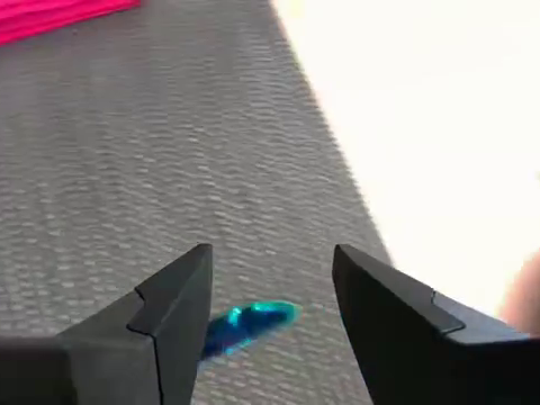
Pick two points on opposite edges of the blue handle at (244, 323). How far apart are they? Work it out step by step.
Actual size ~ 2.1 cm
Opposite edges: (236, 306), (253, 340)
Size in pixels = sqrt((253 - 236)**2 + (340 - 306)**2) = 38 px
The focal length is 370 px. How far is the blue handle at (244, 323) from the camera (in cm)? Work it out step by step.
Distance from the camera = focal length * actual size / size in pixels = 370 * 2.1 / 38 = 20.4 cm
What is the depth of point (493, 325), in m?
0.061
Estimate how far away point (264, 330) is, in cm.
21.4
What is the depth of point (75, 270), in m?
0.210
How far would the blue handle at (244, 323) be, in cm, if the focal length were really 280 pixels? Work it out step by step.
Distance from the camera = focal length * actual size / size in pixels = 280 * 2.1 / 38 = 15.5 cm
